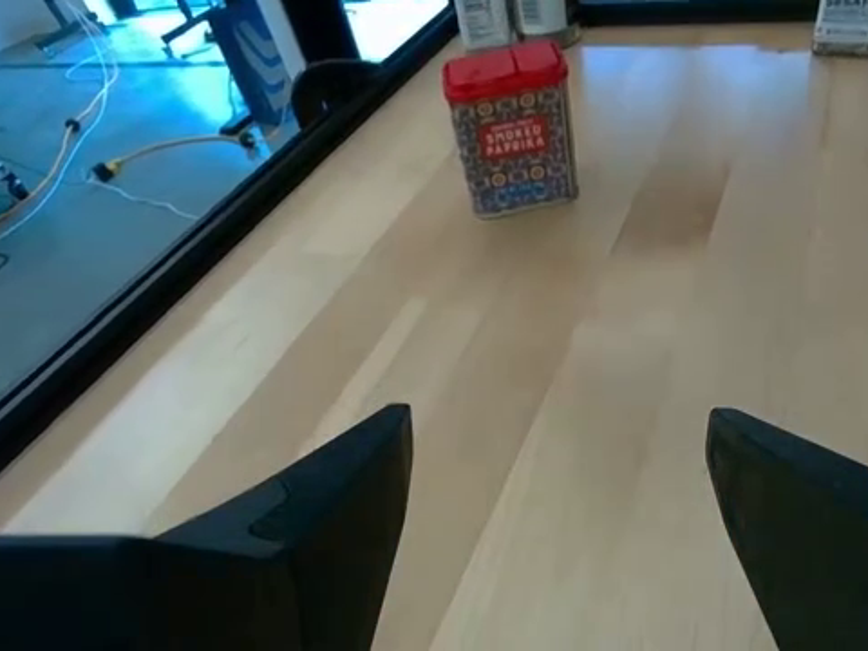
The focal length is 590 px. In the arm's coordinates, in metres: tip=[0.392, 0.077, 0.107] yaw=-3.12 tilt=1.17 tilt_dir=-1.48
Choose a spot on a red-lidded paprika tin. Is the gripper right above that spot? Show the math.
Red-lidded paprika tin: at (514, 125)
Going straight down, the gripper lands at: (585, 646)
Offset right in the image: about -0.006 m
Offset up in the image: about 0.237 m
Image right, in the arm's axes = (cos(yaw), sin(yaw)) = (cos(-3.12), sin(-3.12)) = (-1.000, -0.022)
Image up, in the arm's axes = (-sin(yaw), cos(yaw)) = (0.022, -1.000)
Move = offset right * image right + offset up * image up = -0.006 * (-1.000, -0.022) + 0.237 * (0.022, -1.000) = (0.011, -0.237) m
New position = tip + move = (0.392, 0.077) + (0.011, -0.237) = (0.403, -0.160) m
Length of the move = sqrt(0.011^2 + (-0.237)^2) = 0.237 m
Lined up (within 0.02 m)? 0.237 >= 0.02, so no
